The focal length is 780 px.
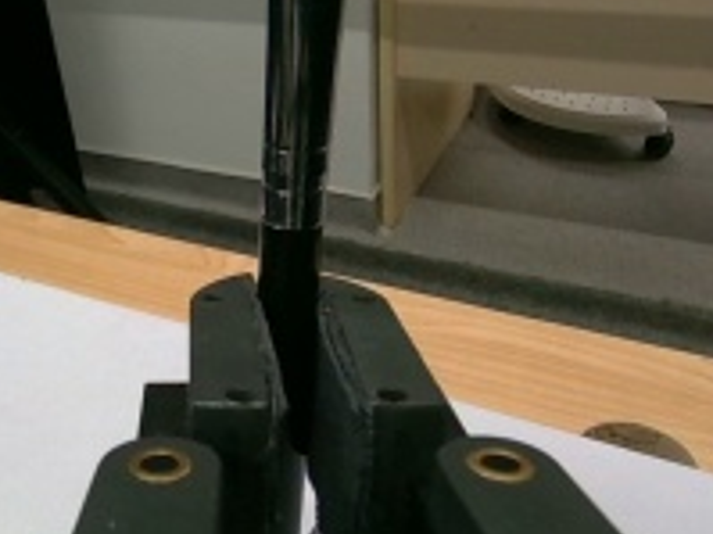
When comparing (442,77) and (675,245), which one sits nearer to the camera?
(442,77)

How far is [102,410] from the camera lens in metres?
0.362

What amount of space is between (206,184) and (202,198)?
0.041 m

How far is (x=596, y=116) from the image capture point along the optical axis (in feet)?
5.850

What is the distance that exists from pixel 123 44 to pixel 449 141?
0.795 meters

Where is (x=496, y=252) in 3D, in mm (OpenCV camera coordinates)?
(255, -25, 1551)

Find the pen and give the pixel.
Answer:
(299, 41)

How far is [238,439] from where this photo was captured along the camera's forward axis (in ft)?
0.243

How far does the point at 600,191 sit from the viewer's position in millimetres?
1729

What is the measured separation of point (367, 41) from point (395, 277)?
0.430 m

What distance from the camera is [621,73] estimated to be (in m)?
1.335

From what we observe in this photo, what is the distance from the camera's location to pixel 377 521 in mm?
77

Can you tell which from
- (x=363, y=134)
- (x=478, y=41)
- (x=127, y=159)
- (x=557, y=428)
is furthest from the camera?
(x=127, y=159)

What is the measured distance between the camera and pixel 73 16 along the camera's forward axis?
158.9cm

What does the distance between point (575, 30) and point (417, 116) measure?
1.292ft

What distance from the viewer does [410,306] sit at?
1.496 feet

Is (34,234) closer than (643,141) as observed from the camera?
Yes

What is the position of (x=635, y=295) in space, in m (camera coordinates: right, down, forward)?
(0.469, 0.052, 1.443)
